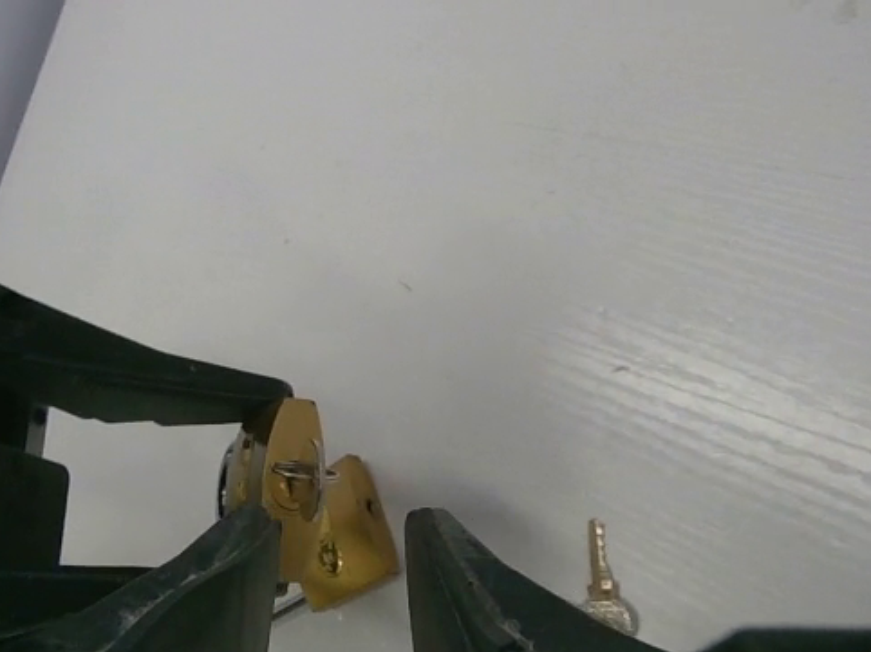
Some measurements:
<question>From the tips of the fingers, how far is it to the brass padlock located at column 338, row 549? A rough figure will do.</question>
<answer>16 cm from the fingertips.</answer>
